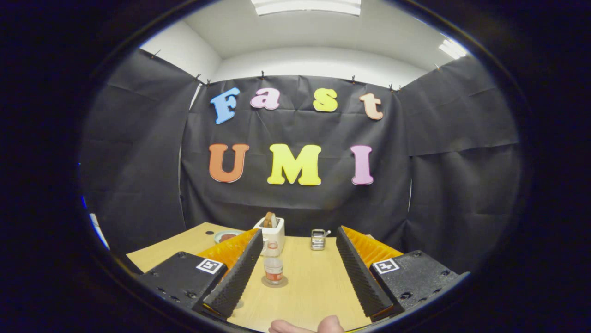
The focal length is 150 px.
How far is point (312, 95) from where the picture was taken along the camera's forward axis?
3.341 ft

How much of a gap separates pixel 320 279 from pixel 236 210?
2.474 feet

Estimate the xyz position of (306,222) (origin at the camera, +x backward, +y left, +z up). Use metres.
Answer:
(-0.900, -0.039, -0.362)

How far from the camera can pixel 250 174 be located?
0.981m

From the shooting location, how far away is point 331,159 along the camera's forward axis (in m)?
0.955

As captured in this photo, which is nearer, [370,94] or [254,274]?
[254,274]

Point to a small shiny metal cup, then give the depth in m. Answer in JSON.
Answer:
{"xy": [317, 239], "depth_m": 0.651}

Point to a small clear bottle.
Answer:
(273, 268)

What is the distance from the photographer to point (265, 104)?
1042mm

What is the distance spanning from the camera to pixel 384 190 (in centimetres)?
90.4

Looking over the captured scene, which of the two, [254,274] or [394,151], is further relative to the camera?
[394,151]

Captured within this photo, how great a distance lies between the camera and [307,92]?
40.20 inches

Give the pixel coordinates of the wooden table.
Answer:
(314, 291)

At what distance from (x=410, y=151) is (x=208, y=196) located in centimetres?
155.5

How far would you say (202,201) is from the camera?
0.978 meters

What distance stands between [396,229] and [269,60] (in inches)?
85.45

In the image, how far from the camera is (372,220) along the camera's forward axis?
880 millimetres

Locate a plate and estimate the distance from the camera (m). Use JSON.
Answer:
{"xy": [219, 236], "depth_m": 0.683}

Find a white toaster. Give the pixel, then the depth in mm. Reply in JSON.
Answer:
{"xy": [271, 231], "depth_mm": 594}

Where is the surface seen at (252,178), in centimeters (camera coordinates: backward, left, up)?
(-97.4, 31.8, -5.0)

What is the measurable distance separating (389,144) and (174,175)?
1.685m

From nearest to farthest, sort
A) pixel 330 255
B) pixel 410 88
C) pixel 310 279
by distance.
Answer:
pixel 310 279 < pixel 330 255 < pixel 410 88
